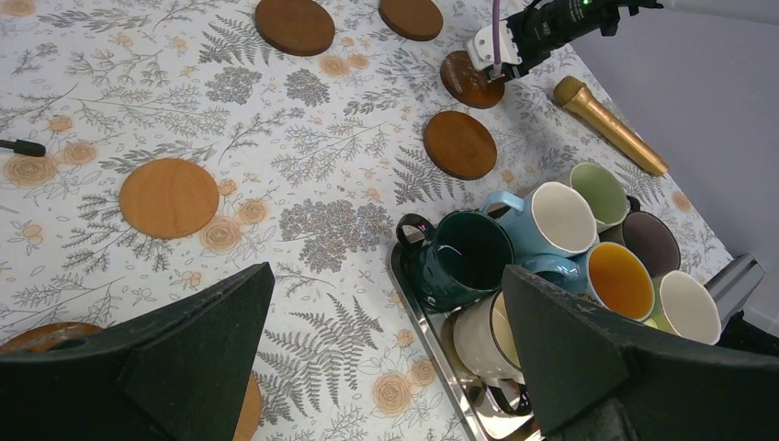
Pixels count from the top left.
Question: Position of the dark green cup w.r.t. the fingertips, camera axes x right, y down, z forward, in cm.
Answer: (8.5, 2.2, 31.7)

